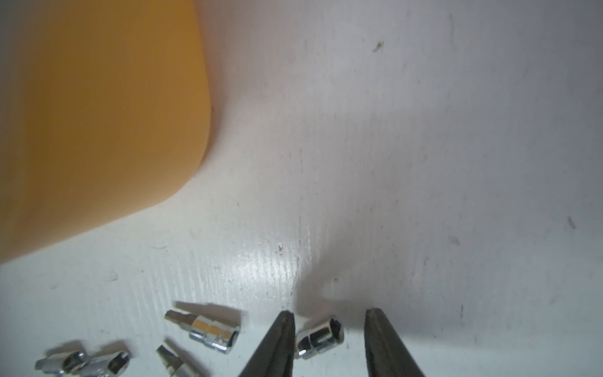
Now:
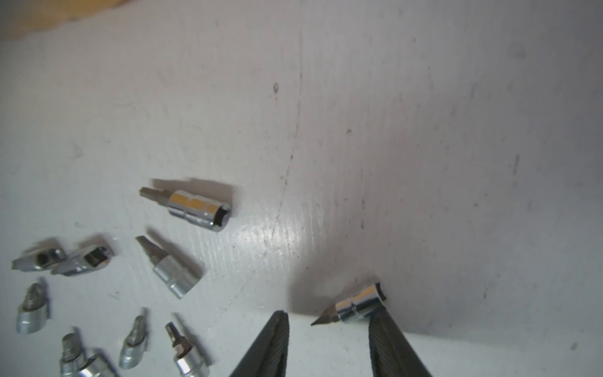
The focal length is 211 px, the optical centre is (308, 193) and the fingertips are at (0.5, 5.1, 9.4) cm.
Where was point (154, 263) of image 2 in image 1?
[171, 374]
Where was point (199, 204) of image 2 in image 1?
[216, 330]
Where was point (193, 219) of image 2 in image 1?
[210, 344]
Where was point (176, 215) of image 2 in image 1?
[196, 339]
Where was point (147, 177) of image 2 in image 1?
[171, 300]
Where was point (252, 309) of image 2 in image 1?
out of view
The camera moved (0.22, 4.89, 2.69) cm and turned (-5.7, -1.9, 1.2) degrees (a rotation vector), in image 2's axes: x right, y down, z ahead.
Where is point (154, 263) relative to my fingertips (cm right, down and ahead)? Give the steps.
Same point in image 1: (171, 374)
Lens distortion: small, but non-square pixels can throw off triangulation
Depth by eye ≈ 9.6 cm
Right of the camera ≈ -7.0 cm
Down from the camera ≈ 3.0 cm
Offset = (right, down, depth) - fingertips = (-7.0, 3.0, 9.6) - (0.5, 5.1, 9.4) = (-7.5, -2.1, 0.2) cm
Would closing now pinch that exact spot? no
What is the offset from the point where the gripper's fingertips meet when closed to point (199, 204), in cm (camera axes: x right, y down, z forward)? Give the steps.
Same point in image 1: (216, 330)
Lens distortion: small, but non-square pixels can throw off triangulation
Depth by eye ≈ 8.4 cm
Right of the camera = (x - centre x) * depth / focal length = (199 - 308) * 8.4 / 211 = -4.3 cm
Down from the camera = (y - centre y) * depth / focal length = (204 - 193) * 8.4 / 211 = 0.4 cm
Offset = (right, down, depth) - fingertips = (-4.3, 0.4, 8.4) - (0.5, 5.1, 9.4) = (-4.8, -4.7, -1.0) cm
Would closing now pinch that exact spot? no
